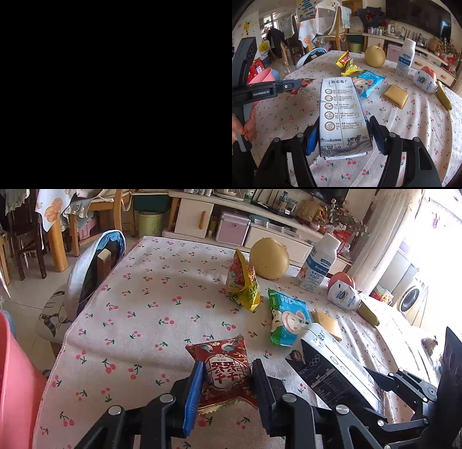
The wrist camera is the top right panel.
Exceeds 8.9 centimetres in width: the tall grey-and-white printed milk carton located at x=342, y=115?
Nope
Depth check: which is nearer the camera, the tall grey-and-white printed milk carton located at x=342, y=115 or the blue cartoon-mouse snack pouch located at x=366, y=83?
The tall grey-and-white printed milk carton
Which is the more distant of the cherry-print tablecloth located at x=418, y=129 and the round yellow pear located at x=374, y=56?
The round yellow pear
